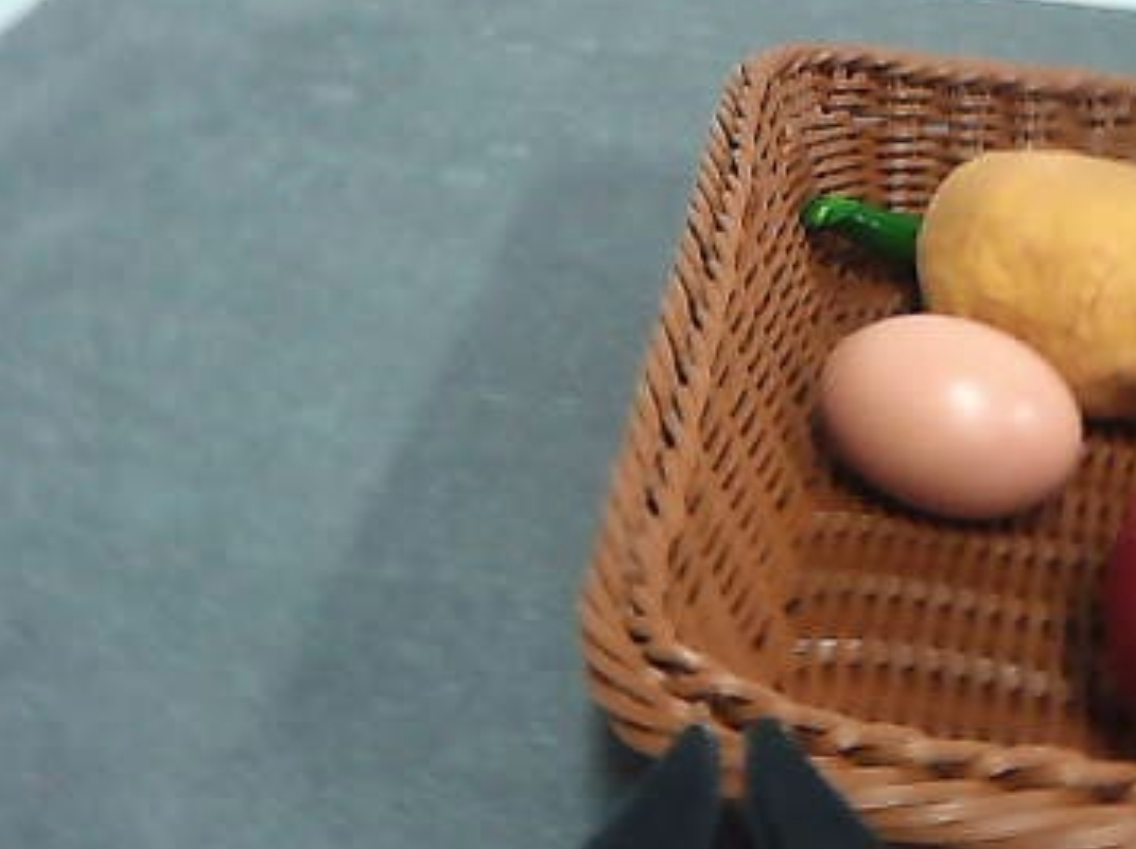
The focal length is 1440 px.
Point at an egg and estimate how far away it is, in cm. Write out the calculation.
Pixel: (949, 418)
Endpoints: (816, 418), (1083, 418)
Size in pixels = 1083 - 816 = 267 px
Physical size ≈ 5.8 cm
Depth = focal length × physical size / size in pixels = 1440 × 5.8 / 267 = 31.3 cm
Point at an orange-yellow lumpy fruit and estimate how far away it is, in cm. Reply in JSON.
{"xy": [1115, 281], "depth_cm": 33.2}
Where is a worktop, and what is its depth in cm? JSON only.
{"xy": [170, 608], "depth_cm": 29.3}
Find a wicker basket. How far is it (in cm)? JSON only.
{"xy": [743, 608], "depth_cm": 27.4}
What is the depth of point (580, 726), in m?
0.278
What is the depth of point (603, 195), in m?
0.473
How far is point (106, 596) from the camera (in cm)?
29.4
